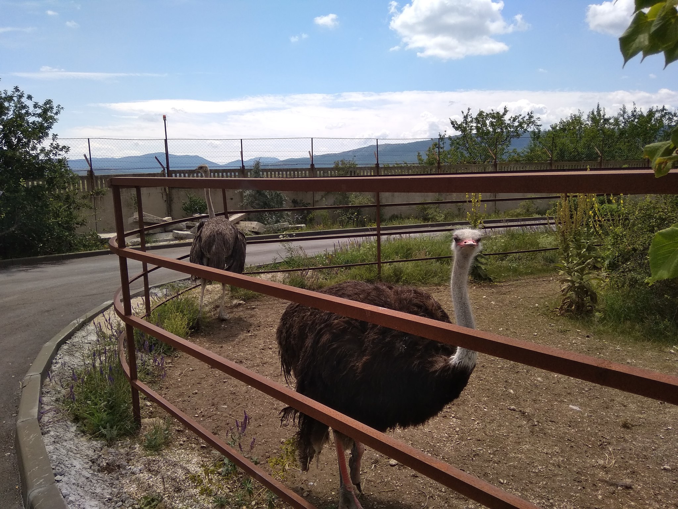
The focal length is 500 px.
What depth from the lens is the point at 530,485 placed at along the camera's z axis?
2729 mm

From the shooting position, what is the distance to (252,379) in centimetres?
186

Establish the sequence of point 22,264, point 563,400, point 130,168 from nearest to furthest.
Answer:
point 563,400
point 22,264
point 130,168

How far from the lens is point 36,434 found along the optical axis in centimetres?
288

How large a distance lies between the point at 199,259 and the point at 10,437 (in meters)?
2.79

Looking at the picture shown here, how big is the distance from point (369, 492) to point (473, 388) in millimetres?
1489

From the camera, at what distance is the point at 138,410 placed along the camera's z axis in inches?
124

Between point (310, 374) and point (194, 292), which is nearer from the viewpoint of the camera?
point (310, 374)

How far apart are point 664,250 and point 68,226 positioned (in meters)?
12.4

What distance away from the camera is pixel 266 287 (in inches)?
67.2

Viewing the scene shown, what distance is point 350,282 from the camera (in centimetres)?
282

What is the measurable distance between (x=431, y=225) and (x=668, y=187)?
31.8ft

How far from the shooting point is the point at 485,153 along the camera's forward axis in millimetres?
23812

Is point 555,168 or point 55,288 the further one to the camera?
point 555,168

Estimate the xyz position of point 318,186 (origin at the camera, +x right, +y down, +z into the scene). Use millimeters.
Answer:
(-63, -210, 1544)

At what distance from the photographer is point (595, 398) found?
147 inches

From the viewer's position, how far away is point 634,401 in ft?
12.1

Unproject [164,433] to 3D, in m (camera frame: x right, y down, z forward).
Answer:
(-1.09, 1.12, 3.14)

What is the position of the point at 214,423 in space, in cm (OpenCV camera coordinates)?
(-86, 116, 346)

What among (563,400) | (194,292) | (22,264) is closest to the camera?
(563,400)

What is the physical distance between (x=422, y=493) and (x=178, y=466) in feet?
4.50

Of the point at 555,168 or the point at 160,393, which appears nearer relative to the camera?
the point at 160,393

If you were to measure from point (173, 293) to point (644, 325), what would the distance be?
5.27m
